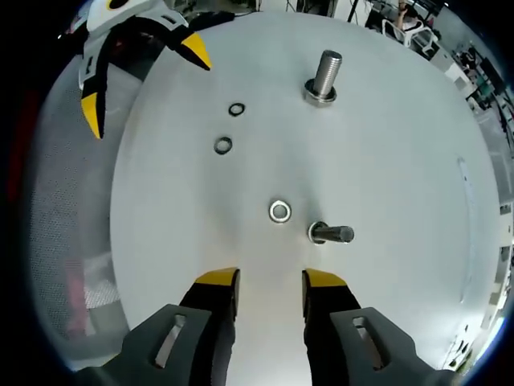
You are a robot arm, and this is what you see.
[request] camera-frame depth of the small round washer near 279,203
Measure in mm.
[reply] About 144 mm
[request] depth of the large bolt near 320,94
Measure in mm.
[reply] About 148 mm
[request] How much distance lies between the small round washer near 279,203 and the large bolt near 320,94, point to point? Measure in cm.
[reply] About 12.1 cm
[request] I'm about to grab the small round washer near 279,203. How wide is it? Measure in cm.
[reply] About 1.8 cm
